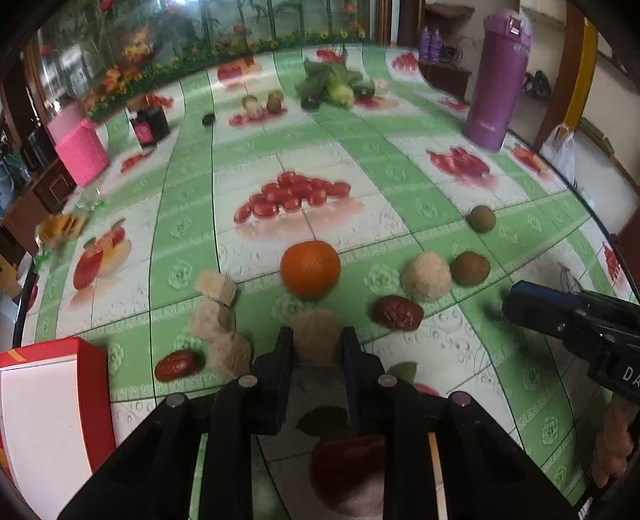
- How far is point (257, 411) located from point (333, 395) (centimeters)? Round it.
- I'd say 5 centimeters.
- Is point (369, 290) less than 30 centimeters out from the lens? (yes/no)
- Yes.
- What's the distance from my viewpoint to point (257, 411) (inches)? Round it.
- 3 inches from the camera.
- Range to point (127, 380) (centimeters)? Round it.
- Roughly 11 centimeters.
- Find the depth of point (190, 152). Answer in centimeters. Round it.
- The depth is 25 centimeters.
